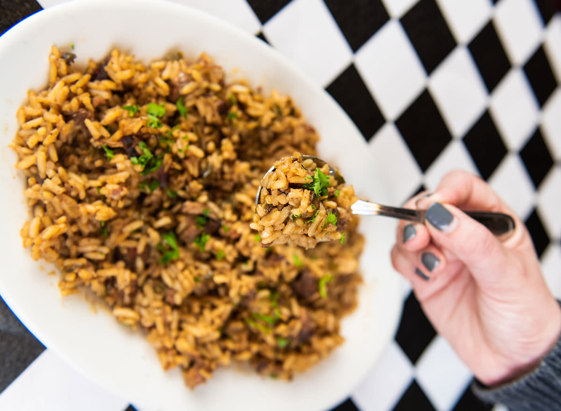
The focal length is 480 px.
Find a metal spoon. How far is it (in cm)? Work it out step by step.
Location: (414, 215)
Opposite edges: (260, 186), (513, 229)
Size in pixels = sqrt((513 - 260)^2 + (229 - 186)^2) = 257 px
Real size: about 15.5 cm
Depth = focal length * real size / size in pixels = 480 * 15.5 / 257 = 28.9 cm
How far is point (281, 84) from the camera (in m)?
0.31
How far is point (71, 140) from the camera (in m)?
0.27
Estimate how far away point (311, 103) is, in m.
0.32
